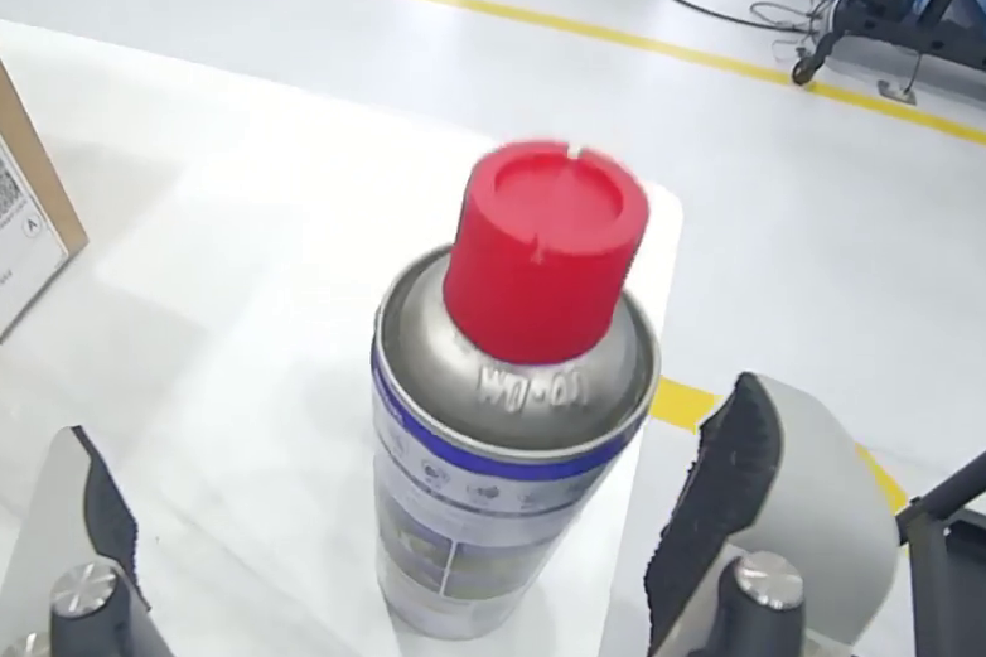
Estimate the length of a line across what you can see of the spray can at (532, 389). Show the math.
True span ~ 5.8 cm
Endpoints: (375, 393), (656, 386)
Span in the image = sqrt((656 - 375)**2 + (393 - 386)**2) = 281 px
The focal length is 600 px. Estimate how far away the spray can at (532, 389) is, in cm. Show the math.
Distance = focal length * true span / span in the image = 600 * 5.8 / 281 = 12.4 cm
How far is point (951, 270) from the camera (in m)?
1.33
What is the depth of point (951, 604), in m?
0.46
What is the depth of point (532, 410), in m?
0.12
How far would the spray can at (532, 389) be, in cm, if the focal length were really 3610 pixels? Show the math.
Distance = focal length * true span / span in the image = 3610 * 5.8 / 281 = 74.5 cm
